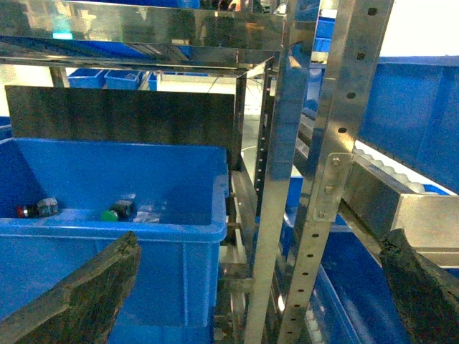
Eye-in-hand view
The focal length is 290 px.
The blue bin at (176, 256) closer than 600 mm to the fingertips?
Yes
